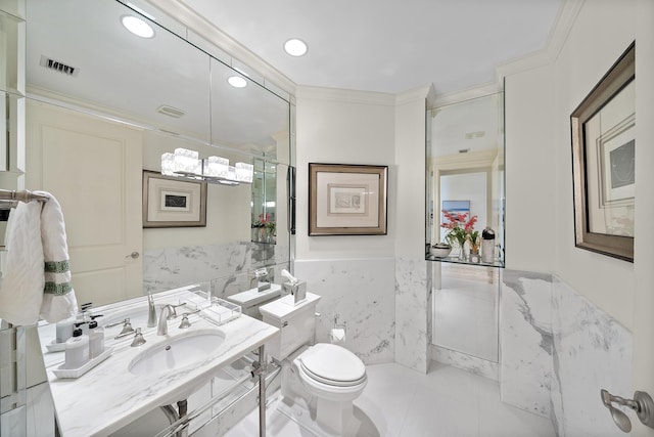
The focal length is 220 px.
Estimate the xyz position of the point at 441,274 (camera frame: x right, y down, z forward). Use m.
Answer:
(1.06, 0.52, 2.03)

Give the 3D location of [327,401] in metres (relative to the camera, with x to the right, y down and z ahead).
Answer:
(0.00, 1.13, 1.37)

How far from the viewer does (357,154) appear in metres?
1.95

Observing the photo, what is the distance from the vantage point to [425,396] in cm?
166

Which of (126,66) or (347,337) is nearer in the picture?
(126,66)

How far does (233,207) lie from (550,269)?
2159mm

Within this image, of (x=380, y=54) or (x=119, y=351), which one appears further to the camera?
(x=380, y=54)

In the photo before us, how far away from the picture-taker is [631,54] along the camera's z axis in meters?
0.65

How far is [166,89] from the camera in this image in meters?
1.19

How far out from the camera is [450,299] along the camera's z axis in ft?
6.67

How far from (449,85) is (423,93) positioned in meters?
0.22

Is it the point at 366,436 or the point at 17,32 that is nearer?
the point at 17,32

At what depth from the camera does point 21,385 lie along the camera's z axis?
79 centimetres

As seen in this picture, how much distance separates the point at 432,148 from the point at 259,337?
6.68 ft

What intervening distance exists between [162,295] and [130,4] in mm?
1419

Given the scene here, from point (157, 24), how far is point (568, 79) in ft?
7.20

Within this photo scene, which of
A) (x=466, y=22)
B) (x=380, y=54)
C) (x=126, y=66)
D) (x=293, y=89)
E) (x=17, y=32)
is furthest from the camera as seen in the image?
(x=293, y=89)

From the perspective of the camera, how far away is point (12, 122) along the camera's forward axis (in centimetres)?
77

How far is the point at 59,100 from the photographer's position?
89cm

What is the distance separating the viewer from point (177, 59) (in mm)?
1225

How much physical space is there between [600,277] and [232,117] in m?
2.05

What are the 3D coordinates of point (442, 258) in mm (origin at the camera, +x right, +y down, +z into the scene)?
(1003, 345, 1913)

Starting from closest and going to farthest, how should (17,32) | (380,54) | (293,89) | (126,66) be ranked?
(17,32) → (126,66) → (380,54) → (293,89)
